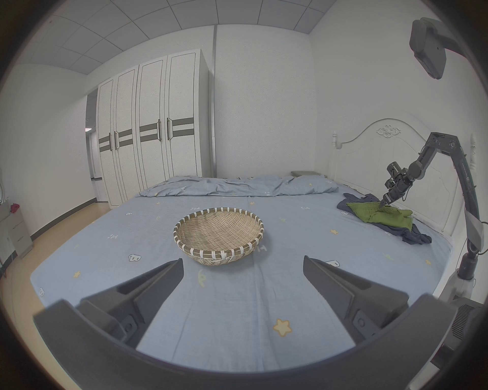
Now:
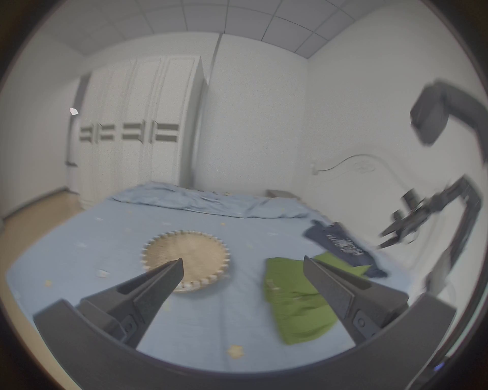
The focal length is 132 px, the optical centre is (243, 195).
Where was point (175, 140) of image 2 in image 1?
[192, 133]
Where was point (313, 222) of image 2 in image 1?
[344, 195]
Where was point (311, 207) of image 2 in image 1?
[339, 182]
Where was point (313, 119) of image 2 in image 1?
[327, 92]
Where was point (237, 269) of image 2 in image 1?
[273, 241]
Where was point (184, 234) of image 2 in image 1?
[213, 212]
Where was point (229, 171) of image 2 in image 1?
[250, 157]
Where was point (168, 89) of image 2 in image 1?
[177, 87]
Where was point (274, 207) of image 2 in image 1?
[302, 184]
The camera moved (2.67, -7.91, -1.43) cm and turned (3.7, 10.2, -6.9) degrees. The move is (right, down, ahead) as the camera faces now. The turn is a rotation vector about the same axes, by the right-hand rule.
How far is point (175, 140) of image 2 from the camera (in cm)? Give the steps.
Same point in image 1: (192, 133)
Lens distortion: too large to triangulate
Estimated depth ≈ 118.9 cm
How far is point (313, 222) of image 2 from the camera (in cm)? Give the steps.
Same point in image 1: (344, 195)
Lens distortion: too large to triangulate
Estimated depth ≈ 102.0 cm
